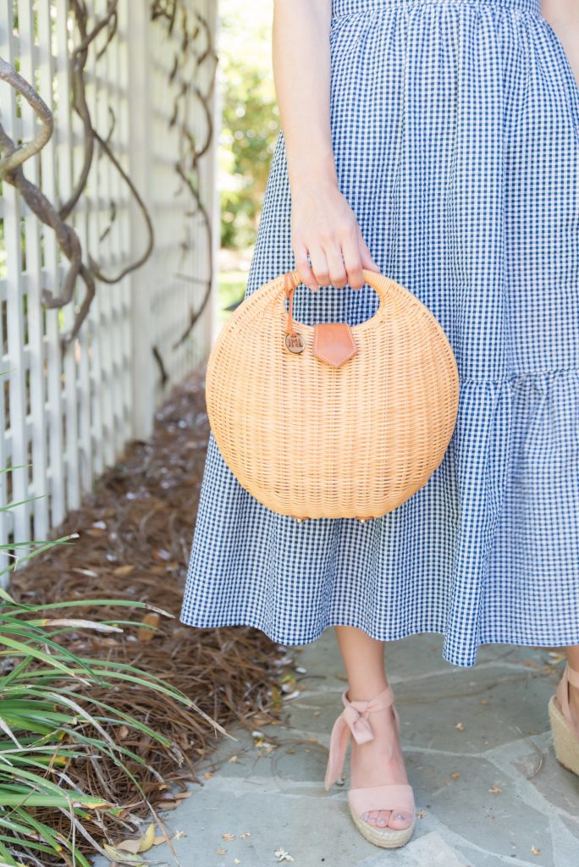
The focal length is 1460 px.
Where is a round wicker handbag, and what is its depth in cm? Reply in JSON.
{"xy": [332, 402], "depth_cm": 159.5}
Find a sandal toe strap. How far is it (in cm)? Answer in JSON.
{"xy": [383, 798], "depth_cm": 184.6}
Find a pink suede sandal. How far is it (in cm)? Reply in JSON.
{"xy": [368, 793], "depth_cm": 185.5}
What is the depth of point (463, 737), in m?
2.07
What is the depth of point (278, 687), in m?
2.22
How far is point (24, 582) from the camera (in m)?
2.48
